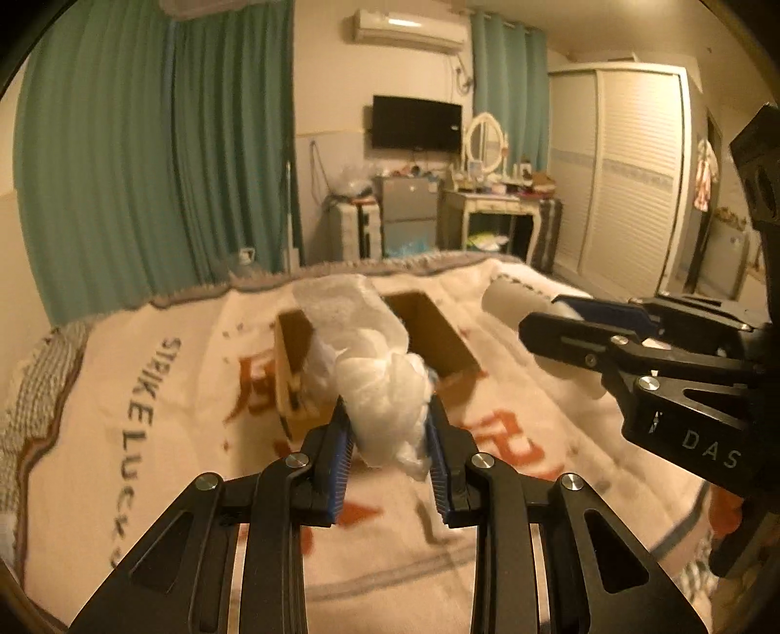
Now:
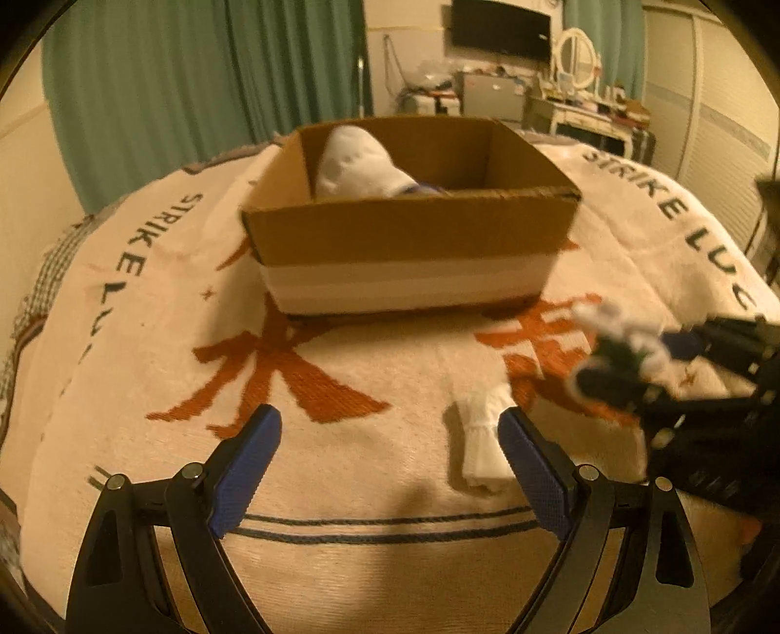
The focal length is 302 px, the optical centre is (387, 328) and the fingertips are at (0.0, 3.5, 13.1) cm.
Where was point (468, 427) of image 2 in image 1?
[430, 513]
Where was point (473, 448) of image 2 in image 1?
[435, 523]
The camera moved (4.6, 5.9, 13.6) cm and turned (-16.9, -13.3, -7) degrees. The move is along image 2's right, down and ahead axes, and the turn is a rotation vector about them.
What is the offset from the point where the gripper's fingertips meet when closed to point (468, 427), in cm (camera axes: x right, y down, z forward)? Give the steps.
Same point in image 1: (430, 513)
Lens distortion: too large to triangulate
Estimated depth: about 15.6 cm
Right of the camera: about 4.5 cm
Down from the camera: about 5.5 cm
Offset = (right, down, depth) - fingertips = (4.5, 5.5, 15.6) - (0.0, 3.5, 13.1) = (4.5, 2.0, 2.5) cm
Between the fingers? no
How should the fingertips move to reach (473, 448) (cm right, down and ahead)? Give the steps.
Same point in image 1: (435, 523)
Lens distortion: too large to triangulate
Estimated depth: about 14.4 cm
Right of the camera: about 4.5 cm
Down from the camera: about 6.3 cm
Offset = (right, down, depth) - fingertips = (4.5, 6.3, 14.4) - (0.0, 3.5, 13.1) = (4.5, 2.8, 1.3) cm
Between the fingers? no
